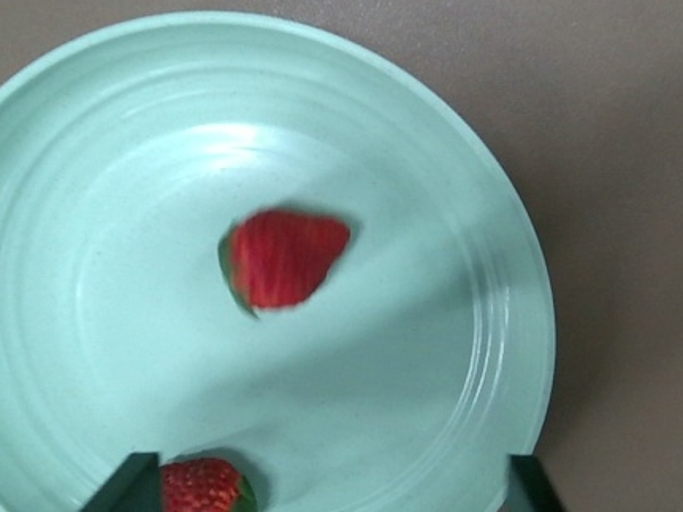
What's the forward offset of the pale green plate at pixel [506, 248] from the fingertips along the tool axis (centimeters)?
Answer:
2.4
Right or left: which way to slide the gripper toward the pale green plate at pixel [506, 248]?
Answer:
right
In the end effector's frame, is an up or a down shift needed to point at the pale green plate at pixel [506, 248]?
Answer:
up
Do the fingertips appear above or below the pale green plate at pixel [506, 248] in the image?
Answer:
below
